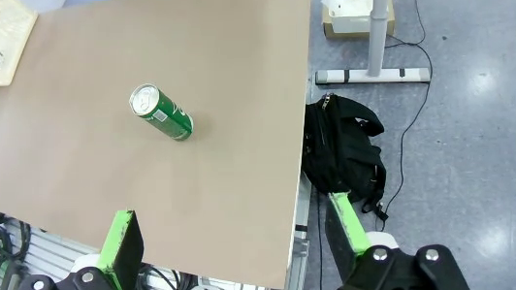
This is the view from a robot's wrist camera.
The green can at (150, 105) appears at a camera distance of 0.518 m.
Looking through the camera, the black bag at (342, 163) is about 1.049 m away.
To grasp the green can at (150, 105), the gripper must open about 0.050 m.
